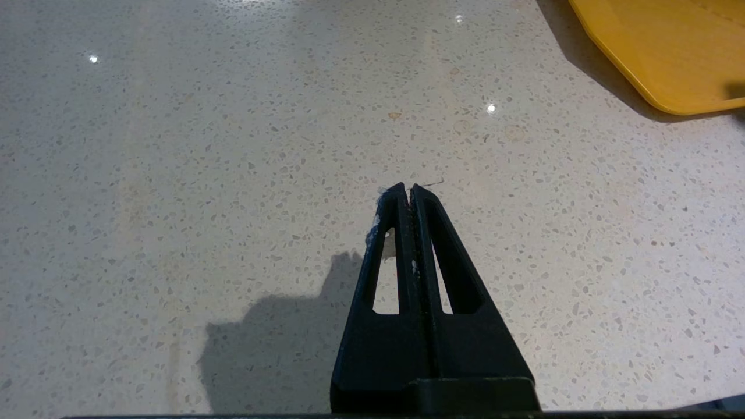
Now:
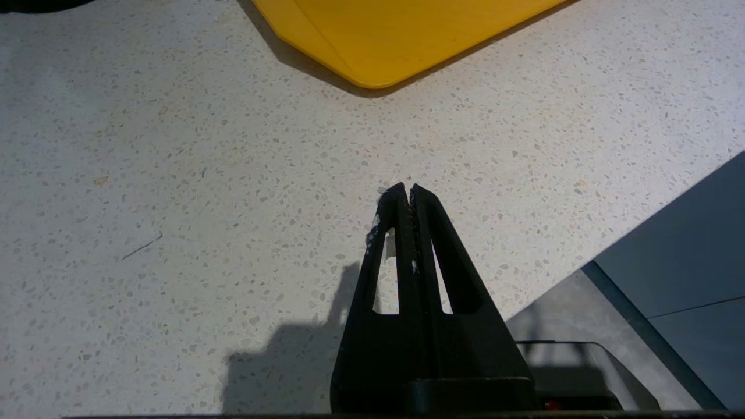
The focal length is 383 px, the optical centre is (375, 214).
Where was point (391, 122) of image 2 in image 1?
[672, 150]
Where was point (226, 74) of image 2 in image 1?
[515, 56]
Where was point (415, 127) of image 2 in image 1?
[696, 162]
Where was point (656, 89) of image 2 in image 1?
out of view
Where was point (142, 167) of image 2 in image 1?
[431, 115]
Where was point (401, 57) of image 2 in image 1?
[692, 91]
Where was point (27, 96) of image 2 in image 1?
[340, 25]
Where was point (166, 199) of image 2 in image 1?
[449, 150]
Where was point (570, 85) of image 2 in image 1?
out of view
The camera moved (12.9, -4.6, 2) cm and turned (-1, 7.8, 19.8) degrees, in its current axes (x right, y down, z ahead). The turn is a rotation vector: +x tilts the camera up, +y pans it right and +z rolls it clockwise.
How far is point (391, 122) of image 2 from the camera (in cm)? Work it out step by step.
Same point in image 1: (672, 150)
Lens distortion: small
With the camera's turn undone = (672, 150) rotated by (1, -7.8, -19.8) degrees = (562, 68)
Disparity in x = 562 - 391 = 171 px
Pixels from centre = 562 - 375 = 187 px
Depth = (focal length · move right - pixels from centre · move ahead) / disparity = (383 · 12.9 - 187 · 2) / 171 = (4940.7 - 374) / 171 = 4566.7 / 171 = 26.7 cm
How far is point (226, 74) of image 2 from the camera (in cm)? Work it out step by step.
Same point in image 1: (515, 56)
Lens distortion: small
With the camera's turn undone = (515, 56) rotated by (1, -7.8, -19.8) degrees = (400, 24)
Disparity in x = 400 - 226 = 174 px
Pixels from centre = 400 - 375 = 25 px
Depth = (focal length · move right - pixels from centre · move ahead) / disparity = (383 · 12.9 - 25 · 2) / 174 = (4940.7 - 50) / 174 = 4890.7 / 174 = 28.1 cm
